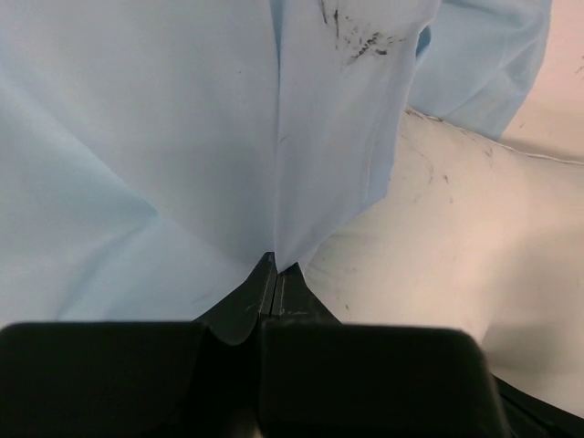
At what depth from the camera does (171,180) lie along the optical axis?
199 millimetres

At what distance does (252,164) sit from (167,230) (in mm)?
62

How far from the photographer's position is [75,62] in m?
0.18

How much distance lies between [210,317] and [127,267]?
0.488 feet

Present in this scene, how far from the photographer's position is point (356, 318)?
22.7cm

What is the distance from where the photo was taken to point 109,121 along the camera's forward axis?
0.19 metres

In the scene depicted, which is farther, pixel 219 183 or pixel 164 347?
pixel 219 183

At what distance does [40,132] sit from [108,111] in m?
0.04

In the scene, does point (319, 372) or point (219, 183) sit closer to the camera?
point (319, 372)

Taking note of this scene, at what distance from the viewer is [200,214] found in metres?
0.20

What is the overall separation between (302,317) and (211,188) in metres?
0.13

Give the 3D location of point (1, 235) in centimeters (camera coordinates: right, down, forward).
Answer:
(-16.2, 0.8, 19.8)

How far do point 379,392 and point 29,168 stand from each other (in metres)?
0.23

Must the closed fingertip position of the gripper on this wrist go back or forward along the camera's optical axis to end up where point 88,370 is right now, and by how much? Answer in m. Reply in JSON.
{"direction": "back", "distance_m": 0.118}

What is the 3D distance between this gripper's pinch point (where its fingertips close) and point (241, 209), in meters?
0.06

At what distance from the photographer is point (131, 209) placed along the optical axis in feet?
0.68

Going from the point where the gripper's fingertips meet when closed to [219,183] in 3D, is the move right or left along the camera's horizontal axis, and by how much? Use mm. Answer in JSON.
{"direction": "left", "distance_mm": 34}

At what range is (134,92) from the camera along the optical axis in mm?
190

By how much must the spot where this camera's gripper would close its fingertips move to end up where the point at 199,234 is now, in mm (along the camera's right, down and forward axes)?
(-47, -10, 55)

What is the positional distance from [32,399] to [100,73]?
200 millimetres

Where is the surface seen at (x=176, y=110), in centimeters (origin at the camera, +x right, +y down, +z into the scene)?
(-6.2, -6.0, 19.3)

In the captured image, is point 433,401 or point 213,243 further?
point 213,243

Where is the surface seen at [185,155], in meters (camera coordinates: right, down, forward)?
(-0.059, -0.037, 0.197)

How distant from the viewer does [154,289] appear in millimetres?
205

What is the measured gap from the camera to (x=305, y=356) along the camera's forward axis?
32mm
